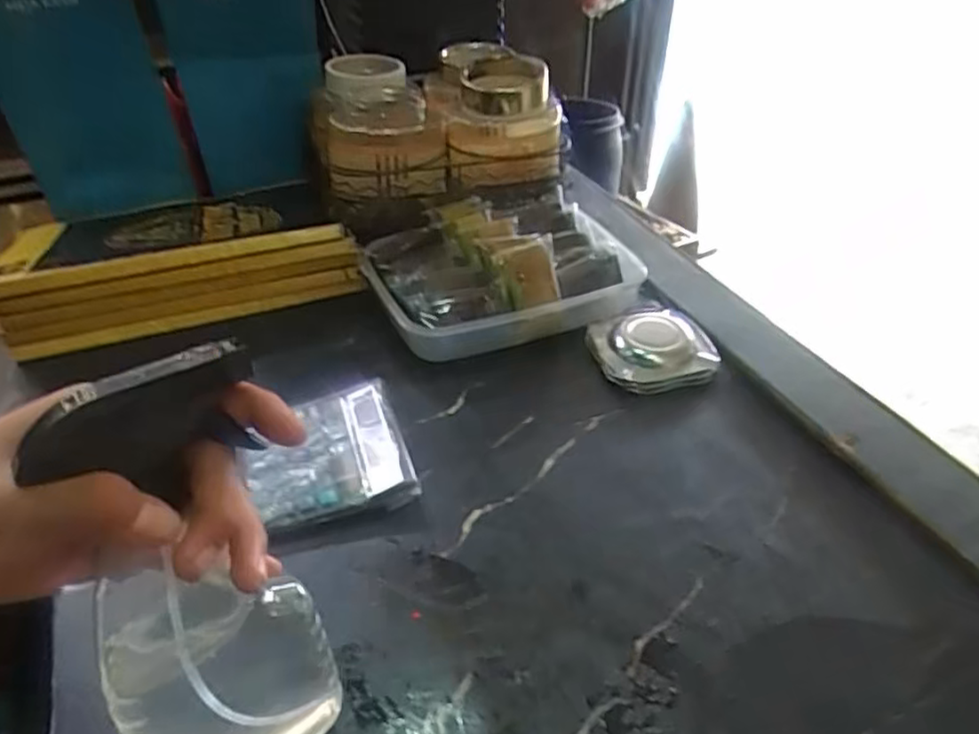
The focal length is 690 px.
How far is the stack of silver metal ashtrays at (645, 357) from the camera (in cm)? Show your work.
Endpoints: (596, 361), (709, 337)
True span: about 11.3 cm
Span in the image = sqrt((709 - 596)^2 + (361 - 337)^2) = 116 px
Depth = focal length * true span / span in the image = 690 * 11.3 / 116 = 67.2 cm
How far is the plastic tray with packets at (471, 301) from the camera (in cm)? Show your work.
Endpoints: (389, 319), (632, 252)
True span: about 26.8 cm
Span in the image = sqrt((632 - 389)^2 + (319 - 252)^2) = 252 px
Depth = focal length * true span / span in the image = 690 * 26.8 / 252 = 73.4 cm
